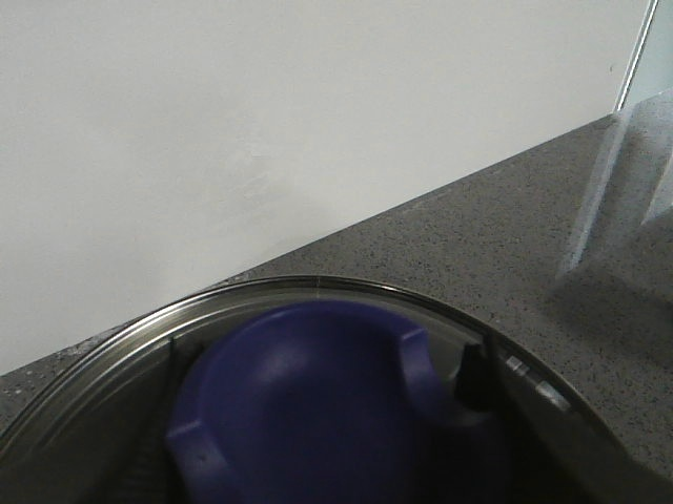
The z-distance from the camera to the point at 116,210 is 334 millimetres.
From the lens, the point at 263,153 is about 379 millimetres away.
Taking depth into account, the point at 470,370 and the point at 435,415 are 12 millimetres apart.
